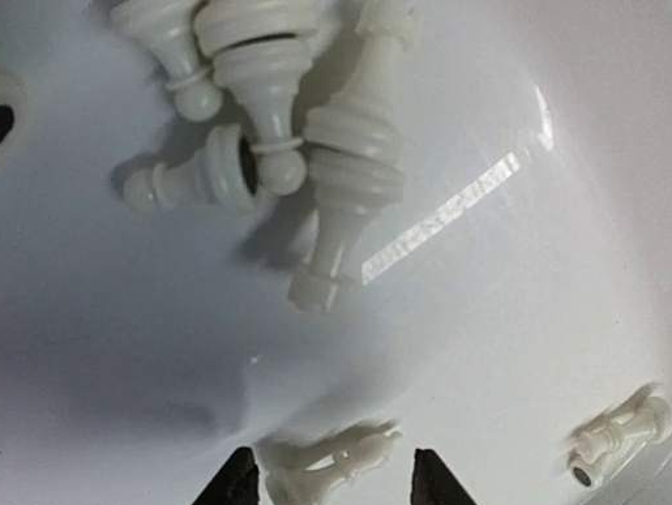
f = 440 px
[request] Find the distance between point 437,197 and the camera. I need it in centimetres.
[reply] 8.8 cm.
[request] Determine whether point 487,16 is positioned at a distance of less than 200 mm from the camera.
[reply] Yes.
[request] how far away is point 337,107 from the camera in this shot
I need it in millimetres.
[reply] 67 mm.
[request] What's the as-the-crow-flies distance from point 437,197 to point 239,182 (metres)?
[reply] 0.042 m.
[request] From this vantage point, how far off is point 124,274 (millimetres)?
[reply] 82 mm.
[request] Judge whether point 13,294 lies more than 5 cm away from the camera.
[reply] Yes.
